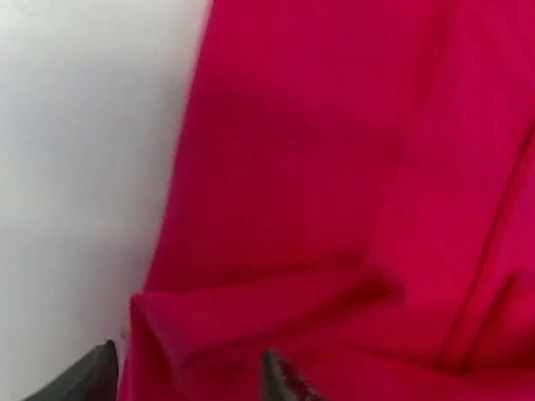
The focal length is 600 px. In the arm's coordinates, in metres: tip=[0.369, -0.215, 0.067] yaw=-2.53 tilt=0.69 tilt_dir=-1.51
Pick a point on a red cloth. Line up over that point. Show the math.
Red cloth: pixel (435, 187)
Spot straight below the gripper: (142, 311)
Offset right in the image ≈ 0.114 m
Offset up in the image ≈ 0.032 m
Image right, in the arm's axes = (cos(yaw), sin(yaw)) = (cos(-2.53), sin(-2.53)) = (-0.819, -0.574)
Image up, in the arm's axes = (-sin(yaw), cos(yaw)) = (0.574, -0.819)
Move = offset right × image right + offset up × image up = 0.114 × (-0.819, -0.574) + 0.032 × (0.574, -0.819) = (-0.075, -0.092) m
New position = tip + move = (0.369, -0.215) + (-0.075, -0.092) = (0.294, -0.307) m
Length of the move = √((-0.075)² + (-0.092)²) = 0.119 m
Lined up before moving (within 0.02 m)? 0.119 ≥ 0.02, so no
